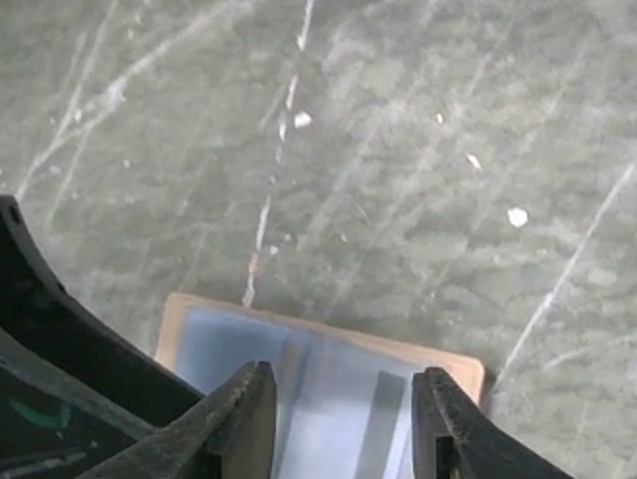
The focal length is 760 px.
Query: Estimate the distance from the camera to point (554, 261). Measure in m.
Result: The range from the camera to point (554, 261) is 0.279 m.
Query: Estimate the distance from the camera to point (340, 309). Measure in m.
Result: The range from the camera to point (340, 309) is 0.322 m.
Query: Estimate the distance from the camera to point (487, 470). Measure in m.
Result: The range from the camera to point (487, 470) is 0.088 m.
Query: Estimate the distance from the camera to point (103, 450). Measure in m.
Result: The range from the camera to point (103, 450) is 0.208 m.
Query: Estimate the distance from the camera to point (539, 286). Measure in m.
Result: The range from the camera to point (539, 286) is 0.280 m.
